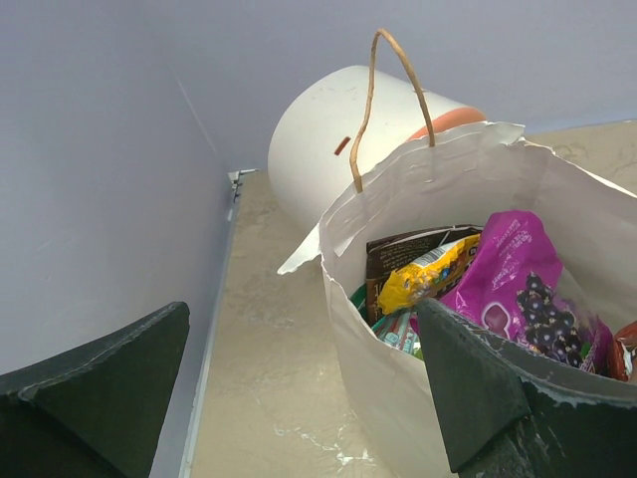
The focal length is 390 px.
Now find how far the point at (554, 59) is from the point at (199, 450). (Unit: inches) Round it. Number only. 30
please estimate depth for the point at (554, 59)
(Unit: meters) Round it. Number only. 0.59
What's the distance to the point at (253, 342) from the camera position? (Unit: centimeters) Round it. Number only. 56
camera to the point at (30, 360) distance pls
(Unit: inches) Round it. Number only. 13
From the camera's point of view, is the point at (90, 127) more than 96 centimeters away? No
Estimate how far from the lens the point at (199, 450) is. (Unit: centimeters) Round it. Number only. 48
